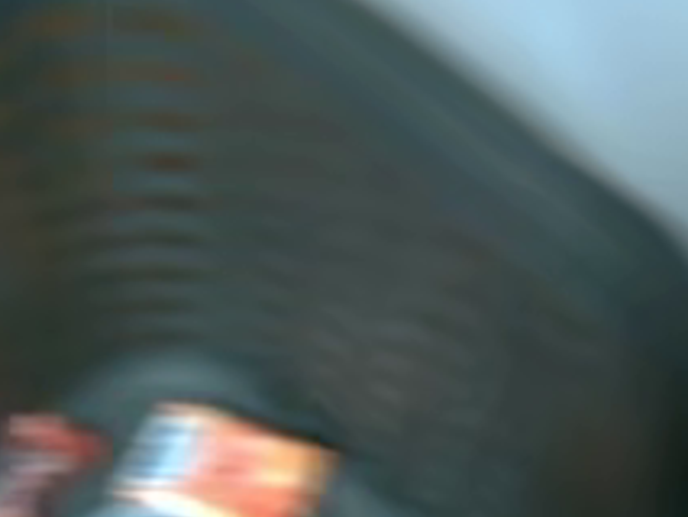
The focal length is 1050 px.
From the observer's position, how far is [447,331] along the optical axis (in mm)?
380

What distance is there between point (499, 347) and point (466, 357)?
0.023m

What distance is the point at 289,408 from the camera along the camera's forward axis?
1.725 feet

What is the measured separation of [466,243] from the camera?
341 mm

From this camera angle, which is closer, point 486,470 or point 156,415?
point 486,470

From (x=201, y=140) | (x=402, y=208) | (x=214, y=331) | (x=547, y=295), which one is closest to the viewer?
(x=547, y=295)

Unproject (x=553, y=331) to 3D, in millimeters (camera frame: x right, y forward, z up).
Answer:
(67, 327, -23)

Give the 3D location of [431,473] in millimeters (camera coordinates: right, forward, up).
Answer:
(39, 463, -96)

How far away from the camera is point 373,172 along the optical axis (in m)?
0.360

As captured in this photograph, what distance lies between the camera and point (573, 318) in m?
0.314

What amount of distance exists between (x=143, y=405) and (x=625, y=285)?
31.2 cm

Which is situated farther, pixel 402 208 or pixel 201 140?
pixel 201 140

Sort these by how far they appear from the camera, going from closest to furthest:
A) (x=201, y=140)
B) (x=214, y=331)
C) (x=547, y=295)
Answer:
(x=547, y=295)
(x=201, y=140)
(x=214, y=331)

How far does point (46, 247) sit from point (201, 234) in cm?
6.1

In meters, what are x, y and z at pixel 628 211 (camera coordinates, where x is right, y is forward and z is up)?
(0.083, 0.301, 0.014)

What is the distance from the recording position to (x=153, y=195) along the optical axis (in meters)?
0.451

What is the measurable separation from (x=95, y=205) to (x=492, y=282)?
18.8 centimetres

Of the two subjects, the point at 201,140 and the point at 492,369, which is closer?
the point at 492,369

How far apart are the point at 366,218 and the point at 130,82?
0.330ft

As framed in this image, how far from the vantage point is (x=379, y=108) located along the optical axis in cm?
33.7

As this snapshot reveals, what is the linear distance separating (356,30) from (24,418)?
0.895ft

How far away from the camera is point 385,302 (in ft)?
1.315

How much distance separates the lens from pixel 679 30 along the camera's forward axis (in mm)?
523
